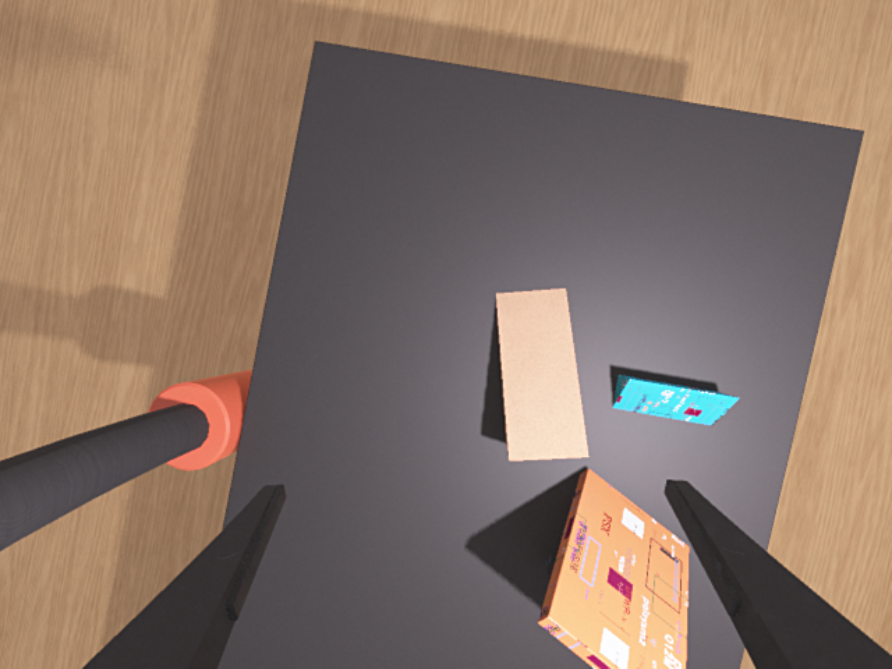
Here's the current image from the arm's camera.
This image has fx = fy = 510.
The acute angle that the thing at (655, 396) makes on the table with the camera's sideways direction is 10°.
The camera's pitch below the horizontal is 85°.
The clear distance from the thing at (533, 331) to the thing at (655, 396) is 4 centimeters.
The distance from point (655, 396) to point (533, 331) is 13 centimeters.
